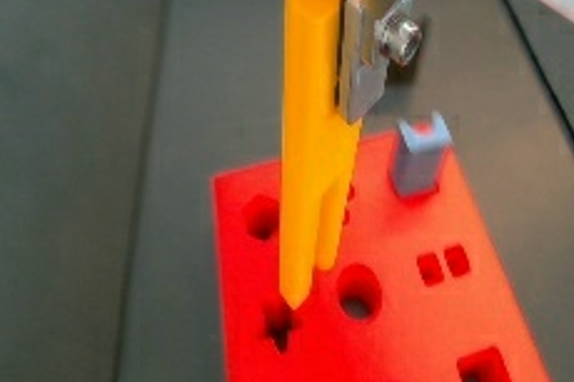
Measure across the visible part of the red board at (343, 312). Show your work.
True size: about 22.8 cm
Opposite edges: (225, 322), (512, 299)
Size in pixels = sqrt((512 - 225)^2 + (322 - 299)^2) = 288 px
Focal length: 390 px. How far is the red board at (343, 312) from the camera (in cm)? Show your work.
Depth = focal length * true size / size in pixels = 390 * 22.8 / 288 = 30.9 cm
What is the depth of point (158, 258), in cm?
37.9
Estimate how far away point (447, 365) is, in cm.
28.9
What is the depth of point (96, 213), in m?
0.36
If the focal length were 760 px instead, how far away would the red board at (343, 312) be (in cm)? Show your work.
Depth = focal length * true size / size in pixels = 760 * 22.8 / 288 = 60.2 cm
